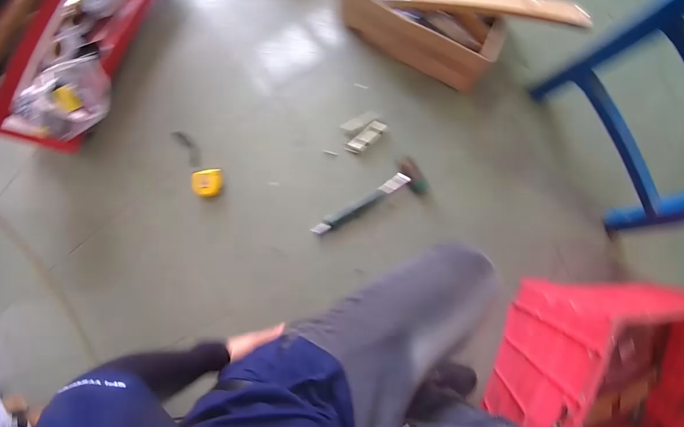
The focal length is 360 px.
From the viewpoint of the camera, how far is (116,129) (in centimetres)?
87.2

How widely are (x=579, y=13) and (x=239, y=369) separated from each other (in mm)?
945

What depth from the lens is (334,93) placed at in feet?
2.75

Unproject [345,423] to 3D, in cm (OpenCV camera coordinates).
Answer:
(1.8, 29.4, 44.0)

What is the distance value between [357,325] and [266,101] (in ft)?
1.98

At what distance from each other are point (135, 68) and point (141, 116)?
0.538 feet

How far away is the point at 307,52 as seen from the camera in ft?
2.74

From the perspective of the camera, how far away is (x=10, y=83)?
1.599ft

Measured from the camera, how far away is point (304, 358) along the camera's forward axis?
47.7cm

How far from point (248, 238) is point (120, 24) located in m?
0.73

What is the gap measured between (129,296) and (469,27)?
116.8cm

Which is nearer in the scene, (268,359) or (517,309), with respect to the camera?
(268,359)

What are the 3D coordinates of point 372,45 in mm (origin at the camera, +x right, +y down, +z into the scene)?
(90, -413, 816)

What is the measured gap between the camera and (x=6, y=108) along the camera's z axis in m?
0.51

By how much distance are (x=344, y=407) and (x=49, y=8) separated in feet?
3.19

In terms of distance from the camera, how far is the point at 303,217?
0.84 m

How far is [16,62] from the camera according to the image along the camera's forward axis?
0.48 m

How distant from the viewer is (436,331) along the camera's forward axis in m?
0.48

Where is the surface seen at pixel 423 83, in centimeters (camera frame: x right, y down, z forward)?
(20.8, -30.7, 81.1)
